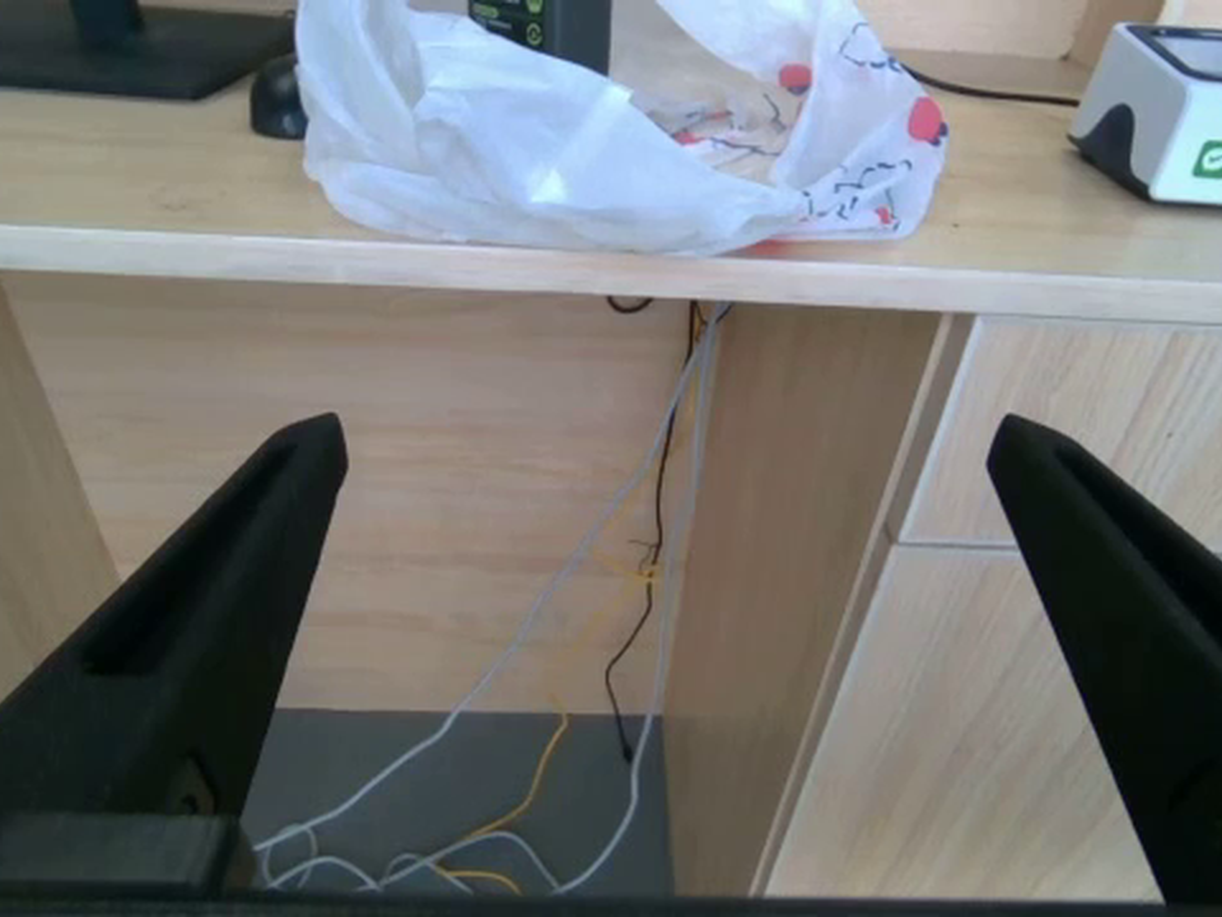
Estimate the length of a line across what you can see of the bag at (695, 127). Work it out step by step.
Real size ≈ 28.9 cm
Edges: (309, 127), (945, 127)
Size in the image = 945 − 309 = 636 px
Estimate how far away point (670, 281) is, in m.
0.329
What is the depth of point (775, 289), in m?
0.337
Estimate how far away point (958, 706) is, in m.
0.503
